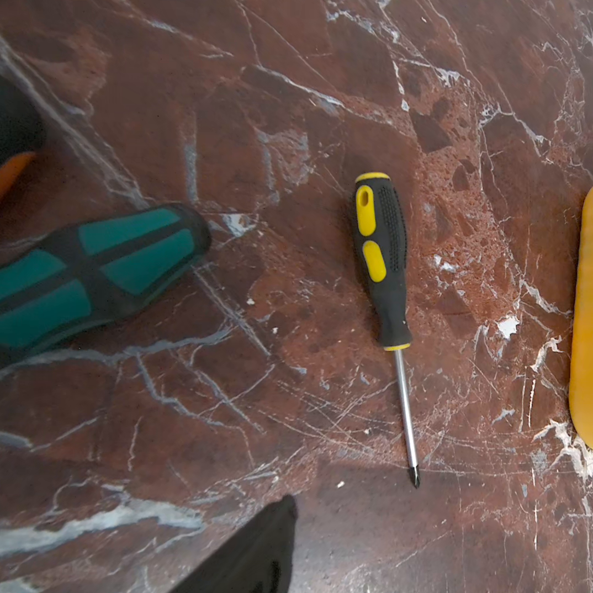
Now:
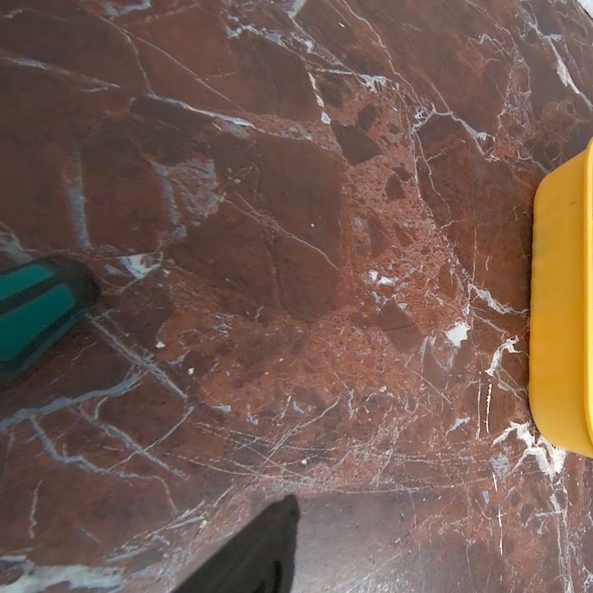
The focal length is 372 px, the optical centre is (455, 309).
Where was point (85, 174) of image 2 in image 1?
[199, 133]
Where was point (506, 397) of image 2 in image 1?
[547, 395]
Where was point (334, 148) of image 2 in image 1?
[411, 135]
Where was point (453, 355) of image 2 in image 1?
[502, 346]
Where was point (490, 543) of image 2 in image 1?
[525, 536]
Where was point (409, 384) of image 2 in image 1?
[463, 370]
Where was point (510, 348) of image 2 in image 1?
[553, 347]
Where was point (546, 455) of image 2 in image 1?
[580, 457]
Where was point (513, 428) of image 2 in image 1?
[552, 425]
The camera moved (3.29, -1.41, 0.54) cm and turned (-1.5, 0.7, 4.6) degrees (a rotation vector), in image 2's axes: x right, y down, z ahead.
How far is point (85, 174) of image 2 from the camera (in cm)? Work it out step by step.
Match in image 1: (199, 133)
Lens distortion: small, but non-square pixels can throw off triangulation
Depth ≈ 15.0 cm
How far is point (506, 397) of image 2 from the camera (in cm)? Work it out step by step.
Match in image 1: (547, 395)
Lens distortion: small
Corrected for the turn = (547, 395) rotated by (1.5, -0.7, -4.6) degrees = (548, 377)
Disparity in x = 548 − 506 = 42 px
Pixels from centre = 548 − 455 = 93 px
Depth = (focal length × move right − pixels from centre × move ahead) ÷ disparity = (372 × 3.29 − 93 × 0.54) ÷ 42 = (1223.88 − 50.22) ÷ 42 = 1173.66 ÷ 42 = 27.9 cm
